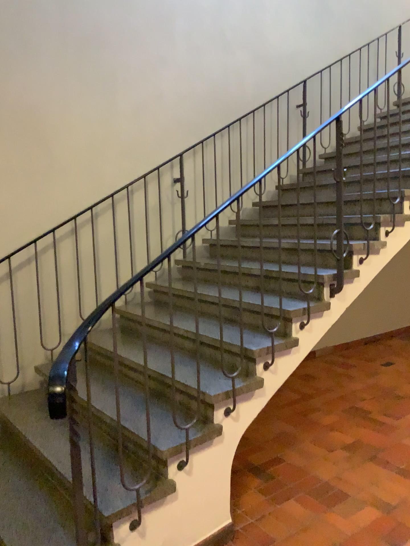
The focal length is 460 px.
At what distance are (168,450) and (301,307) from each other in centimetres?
108

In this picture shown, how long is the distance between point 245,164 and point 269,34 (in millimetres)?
1388

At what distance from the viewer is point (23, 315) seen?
3.38 metres

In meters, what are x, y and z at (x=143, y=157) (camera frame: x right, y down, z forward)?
(-0.52, -0.93, 3.90)

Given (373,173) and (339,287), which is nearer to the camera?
(339,287)

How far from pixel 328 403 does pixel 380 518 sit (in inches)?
60.2

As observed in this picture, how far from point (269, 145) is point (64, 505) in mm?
3742

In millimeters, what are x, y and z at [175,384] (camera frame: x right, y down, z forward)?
(-153, 616, 2402)

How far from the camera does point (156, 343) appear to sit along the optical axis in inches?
117

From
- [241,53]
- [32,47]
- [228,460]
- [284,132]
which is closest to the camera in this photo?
[228,460]

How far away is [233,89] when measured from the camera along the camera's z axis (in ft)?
14.5

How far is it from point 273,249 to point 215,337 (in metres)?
0.75

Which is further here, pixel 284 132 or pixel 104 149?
pixel 284 132

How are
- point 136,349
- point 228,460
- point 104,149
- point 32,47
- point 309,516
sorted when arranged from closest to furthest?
point 228,460
point 309,516
point 136,349
point 32,47
point 104,149

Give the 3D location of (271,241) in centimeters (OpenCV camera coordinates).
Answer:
(47, -18, 320)

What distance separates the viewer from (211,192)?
14.2 ft

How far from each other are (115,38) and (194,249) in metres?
1.84

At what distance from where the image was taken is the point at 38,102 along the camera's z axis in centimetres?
333

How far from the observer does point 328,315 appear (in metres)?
2.75

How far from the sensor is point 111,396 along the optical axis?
251cm

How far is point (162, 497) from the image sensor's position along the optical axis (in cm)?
206

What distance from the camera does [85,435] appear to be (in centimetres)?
170

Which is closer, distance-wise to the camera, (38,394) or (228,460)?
(228,460)
